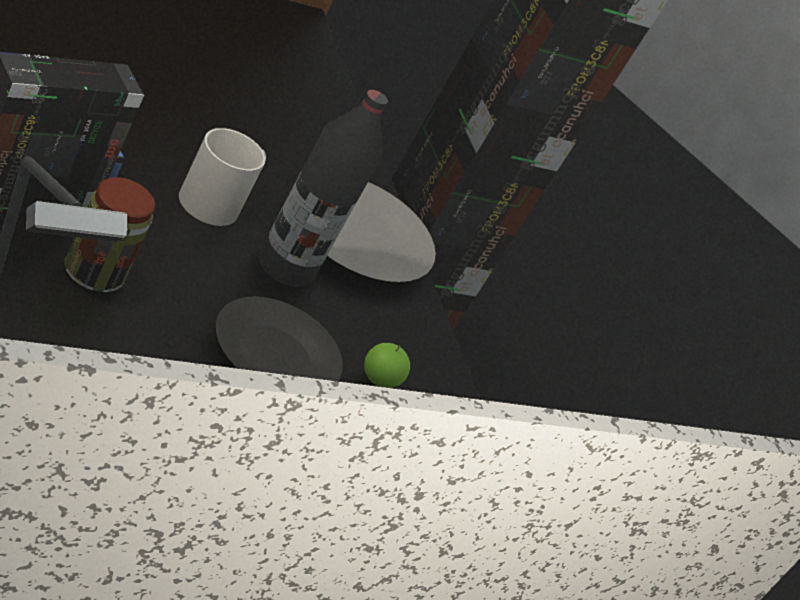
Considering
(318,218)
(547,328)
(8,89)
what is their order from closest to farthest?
1. (8,89)
2. (318,218)
3. (547,328)

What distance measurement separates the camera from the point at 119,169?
82.12 inches

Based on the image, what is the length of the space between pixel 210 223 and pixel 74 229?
73.9 cm

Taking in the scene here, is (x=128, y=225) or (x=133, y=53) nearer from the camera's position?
(x=128, y=225)

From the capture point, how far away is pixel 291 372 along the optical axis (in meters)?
1.952

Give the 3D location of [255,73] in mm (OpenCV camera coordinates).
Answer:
(-243, -381, 2482)

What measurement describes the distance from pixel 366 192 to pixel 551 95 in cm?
95.1

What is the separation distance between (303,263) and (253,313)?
0.394ft

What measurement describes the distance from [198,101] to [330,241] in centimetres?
42.6

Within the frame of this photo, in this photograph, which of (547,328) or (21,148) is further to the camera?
(547,328)

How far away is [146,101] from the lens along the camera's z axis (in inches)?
89.55

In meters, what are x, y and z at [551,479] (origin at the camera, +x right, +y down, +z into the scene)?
(0.136, 0.161, 1.319)

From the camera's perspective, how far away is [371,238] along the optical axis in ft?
7.439

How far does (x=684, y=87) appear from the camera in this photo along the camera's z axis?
5.157 m

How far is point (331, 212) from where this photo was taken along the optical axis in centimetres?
201.6

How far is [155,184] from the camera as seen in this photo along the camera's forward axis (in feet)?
6.984

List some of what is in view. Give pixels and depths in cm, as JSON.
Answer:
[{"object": "mug", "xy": [219, 181], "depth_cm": 207.1}, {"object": "jar", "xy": [108, 257], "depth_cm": 186.1}]

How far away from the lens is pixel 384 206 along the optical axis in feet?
7.658
